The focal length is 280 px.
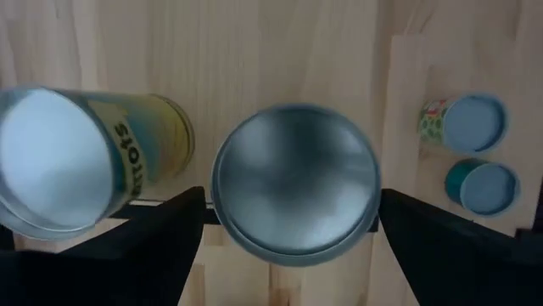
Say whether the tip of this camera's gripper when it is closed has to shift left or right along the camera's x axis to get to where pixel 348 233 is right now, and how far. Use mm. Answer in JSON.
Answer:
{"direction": "right", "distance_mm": 21}

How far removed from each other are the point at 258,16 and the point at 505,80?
1.039ft

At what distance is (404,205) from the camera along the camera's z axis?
3.60 inches

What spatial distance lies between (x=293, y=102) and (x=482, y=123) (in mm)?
225

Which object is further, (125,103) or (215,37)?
(215,37)

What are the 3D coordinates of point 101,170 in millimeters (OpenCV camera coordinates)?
(-74, 6, 117)

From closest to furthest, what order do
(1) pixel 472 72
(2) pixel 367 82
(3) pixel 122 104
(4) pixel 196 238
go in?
(4) pixel 196 238 < (3) pixel 122 104 < (2) pixel 367 82 < (1) pixel 472 72

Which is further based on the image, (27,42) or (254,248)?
(27,42)

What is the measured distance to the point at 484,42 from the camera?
31.8 cm

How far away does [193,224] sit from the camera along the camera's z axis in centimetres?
9.1

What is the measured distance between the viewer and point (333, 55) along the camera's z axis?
192 millimetres

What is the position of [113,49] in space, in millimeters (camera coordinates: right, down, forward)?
(-204, -135, 347)

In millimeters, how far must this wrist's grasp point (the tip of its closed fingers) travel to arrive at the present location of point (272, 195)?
12

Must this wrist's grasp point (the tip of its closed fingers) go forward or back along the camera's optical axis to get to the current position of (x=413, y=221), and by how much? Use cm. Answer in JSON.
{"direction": "back", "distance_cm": 2.3}

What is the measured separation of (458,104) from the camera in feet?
0.93

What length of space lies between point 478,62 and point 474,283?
1.157 feet

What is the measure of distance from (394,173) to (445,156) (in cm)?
6.6

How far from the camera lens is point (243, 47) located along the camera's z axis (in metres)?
0.20

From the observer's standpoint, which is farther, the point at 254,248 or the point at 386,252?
the point at 386,252

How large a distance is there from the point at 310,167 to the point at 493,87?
0.34 metres

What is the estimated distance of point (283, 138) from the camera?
0.11m

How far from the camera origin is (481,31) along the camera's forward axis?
0.32 m

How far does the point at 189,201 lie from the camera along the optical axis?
0.294 feet

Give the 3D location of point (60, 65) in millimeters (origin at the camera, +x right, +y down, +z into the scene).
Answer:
(-278, -117, 356)

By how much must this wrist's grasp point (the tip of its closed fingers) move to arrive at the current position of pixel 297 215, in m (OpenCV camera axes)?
(0.000, 0.006, 0.005)

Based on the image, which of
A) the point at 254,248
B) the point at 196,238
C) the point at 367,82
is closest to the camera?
the point at 196,238

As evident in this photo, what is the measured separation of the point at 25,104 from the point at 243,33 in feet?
0.43
